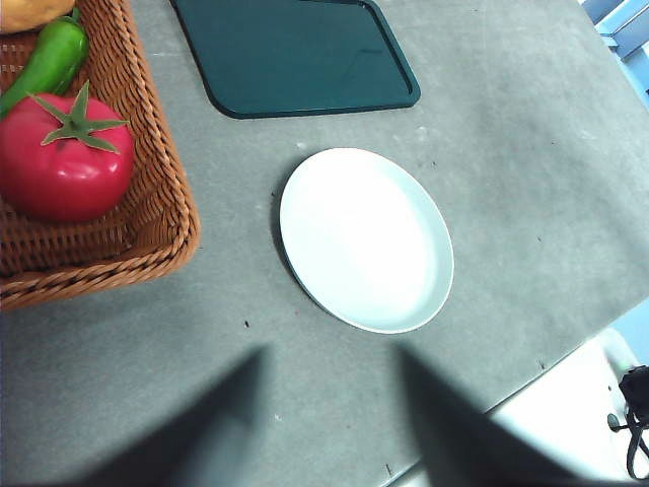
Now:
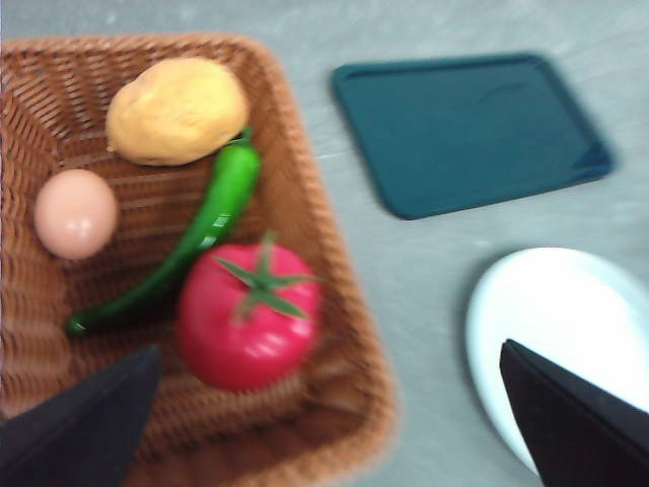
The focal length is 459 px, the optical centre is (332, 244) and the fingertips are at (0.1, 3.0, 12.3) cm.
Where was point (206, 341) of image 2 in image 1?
[17, 162]
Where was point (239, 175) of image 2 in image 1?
[65, 46]
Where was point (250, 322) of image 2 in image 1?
[62, 151]
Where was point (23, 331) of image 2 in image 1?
out of view
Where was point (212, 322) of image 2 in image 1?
[25, 147]
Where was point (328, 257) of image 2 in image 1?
[149, 119]
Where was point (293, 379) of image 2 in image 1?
[117, 231]
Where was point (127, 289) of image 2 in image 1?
out of view
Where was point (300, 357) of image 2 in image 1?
[119, 202]
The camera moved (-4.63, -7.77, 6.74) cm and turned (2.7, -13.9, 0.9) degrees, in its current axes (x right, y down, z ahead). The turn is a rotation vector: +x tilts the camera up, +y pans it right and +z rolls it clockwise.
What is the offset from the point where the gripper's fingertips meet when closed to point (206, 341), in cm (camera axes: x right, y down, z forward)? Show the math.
Match in image 1: (17, 162)
Lens distortion: small
Corrected for the turn = (17, 162) rotated by (-2.7, 13.9, -0.9) degrees = (160, 196)
Shift in y = 196 − 341 = -145 px
Pixels from centre = 196 − 244 = -48 px
Depth = (focal length × move down − pixels from centre × move ahead) / shift = (459 × (-7.77) − (-48) × 6.74) / (-145) = (-3566.43 − (-323.52)) / (-145) = -3242.91 / (-145) = 22.4 cm
Right of the camera = (x − centre x) × depth / focal length = (206 − 332) × 22.4 / 459 = -6.1 cm
Down from the camera = (y − centre y) × depth / focal length = (341 − 244) × 22.4 / 459 = 4.7 cm
Offset = (right, down, depth) − fingertips = (-6.1, 4.7, 22.4) − (0.1, 3.0, 12.3) = (-6.2, 1.7, 10.1) cm
Would the fingertips close on that exact spot? no
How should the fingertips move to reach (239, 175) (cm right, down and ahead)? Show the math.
Match in image 1: (65, 46)
Lens distortion: small
Corrected for the turn = (65, 46) rotated by (-2.7, 13.9, -0.9) degrees = (199, 92)
Shift in y = 92 − 175 = -83 px
Pixels from centre = 92 − 244 = -152 px
Depth = (focal length × move down − pixels from centre × move ahead) / shift = (459 × (-7.77) − (-152) × 6.74) / (-83) = (-3566.43 − (-1024.48)) / (-83) = -2541.95 / (-83) = 30.6 cm
Right of the camera = (x − centre x) × depth / focal length = (239 − 332) × 30.6 / 459 = -6.2 cm
Down from the camera = (y − centre y) × depth / focal length = (175 − 244) × 30.6 / 459 = -4.6 cm
Offset = (right, down, depth) − fingertips = (-6.2, -4.6, 30.6) − (0.1, 3.0, 12.3) = (-6.3, -7.6, 18.3) cm
Would the fingertips close on that exact spot? no
